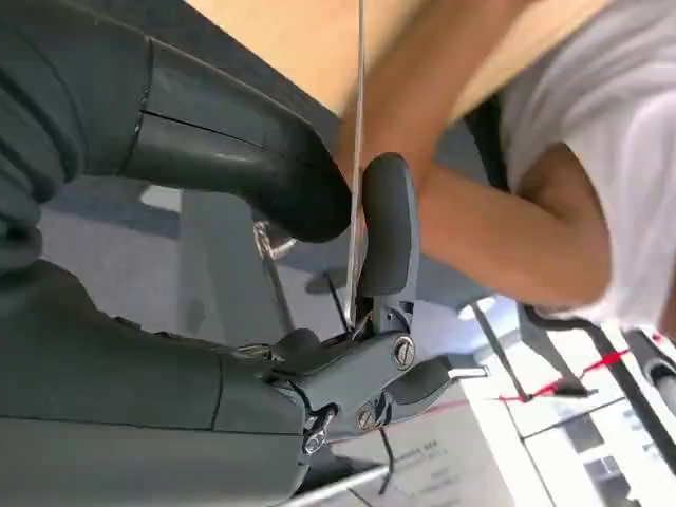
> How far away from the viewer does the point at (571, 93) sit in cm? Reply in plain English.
The point at (571, 93) has a depth from the camera of 57 cm.
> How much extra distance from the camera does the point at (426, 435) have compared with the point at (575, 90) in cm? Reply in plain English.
The difference in camera distance, the point at (426, 435) minus the point at (575, 90), is 413 cm.
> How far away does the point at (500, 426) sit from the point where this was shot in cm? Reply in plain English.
The camera depth at the point at (500, 426) is 469 cm.
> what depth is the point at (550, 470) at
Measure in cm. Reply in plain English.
The point at (550, 470) is at a depth of 443 cm.
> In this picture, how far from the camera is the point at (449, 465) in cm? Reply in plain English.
The point at (449, 465) sits 452 cm from the camera.
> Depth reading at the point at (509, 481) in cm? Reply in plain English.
The z-distance from the camera to the point at (509, 481) is 441 cm.
